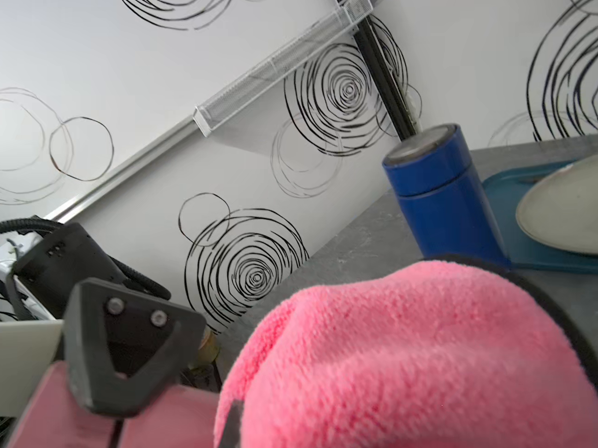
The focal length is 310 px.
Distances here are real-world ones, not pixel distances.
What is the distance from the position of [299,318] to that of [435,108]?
86.2cm

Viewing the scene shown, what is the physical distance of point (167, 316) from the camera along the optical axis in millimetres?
146

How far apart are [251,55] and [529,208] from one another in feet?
1.96

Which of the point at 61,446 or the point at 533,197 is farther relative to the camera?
the point at 533,197

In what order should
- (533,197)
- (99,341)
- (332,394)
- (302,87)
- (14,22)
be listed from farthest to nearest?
(302,87) → (14,22) → (533,197) → (99,341) → (332,394)

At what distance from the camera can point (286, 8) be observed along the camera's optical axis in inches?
29.42

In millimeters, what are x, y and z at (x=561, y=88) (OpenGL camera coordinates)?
(447, 216, -610)

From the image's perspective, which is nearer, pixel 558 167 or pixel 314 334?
pixel 314 334

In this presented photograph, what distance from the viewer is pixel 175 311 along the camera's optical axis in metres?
0.15

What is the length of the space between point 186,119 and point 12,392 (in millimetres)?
589

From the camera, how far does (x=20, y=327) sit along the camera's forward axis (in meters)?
0.14

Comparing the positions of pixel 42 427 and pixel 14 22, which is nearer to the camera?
pixel 42 427

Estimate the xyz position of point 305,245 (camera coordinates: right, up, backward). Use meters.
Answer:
(0.011, -0.054, -0.813)

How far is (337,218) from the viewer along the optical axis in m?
0.84

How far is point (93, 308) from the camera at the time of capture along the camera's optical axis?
0.12 m

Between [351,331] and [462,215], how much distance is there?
23.2 centimetres

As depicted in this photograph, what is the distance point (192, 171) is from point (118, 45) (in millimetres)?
272

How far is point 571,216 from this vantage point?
430mm

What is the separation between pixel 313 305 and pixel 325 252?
64.5 centimetres

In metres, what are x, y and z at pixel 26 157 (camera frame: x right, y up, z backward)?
(-0.532, 0.122, -0.543)

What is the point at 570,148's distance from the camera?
566 millimetres

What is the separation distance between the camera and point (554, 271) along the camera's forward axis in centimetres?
39.0

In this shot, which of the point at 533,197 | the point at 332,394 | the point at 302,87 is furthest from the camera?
the point at 302,87
